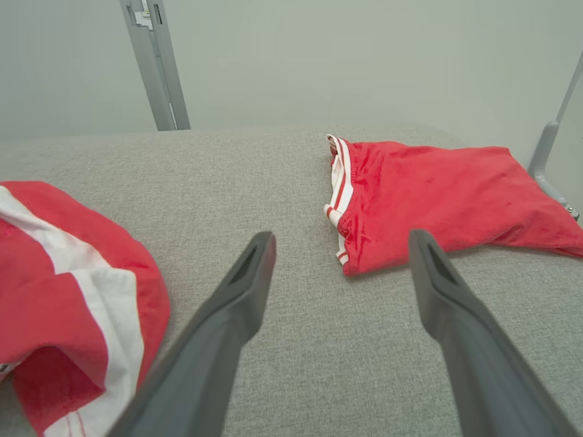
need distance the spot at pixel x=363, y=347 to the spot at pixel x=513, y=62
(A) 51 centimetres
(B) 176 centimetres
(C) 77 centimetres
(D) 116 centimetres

(C) 77 centimetres

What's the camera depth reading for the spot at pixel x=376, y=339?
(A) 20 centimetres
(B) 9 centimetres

(A) 20 centimetres

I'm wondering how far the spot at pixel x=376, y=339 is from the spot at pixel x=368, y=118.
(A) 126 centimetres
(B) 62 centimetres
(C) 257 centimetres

(B) 62 centimetres

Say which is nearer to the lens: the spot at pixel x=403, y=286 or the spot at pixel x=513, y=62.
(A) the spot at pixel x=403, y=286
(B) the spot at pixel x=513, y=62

(A) the spot at pixel x=403, y=286

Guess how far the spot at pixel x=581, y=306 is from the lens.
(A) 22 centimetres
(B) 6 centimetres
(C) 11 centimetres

(A) 22 centimetres

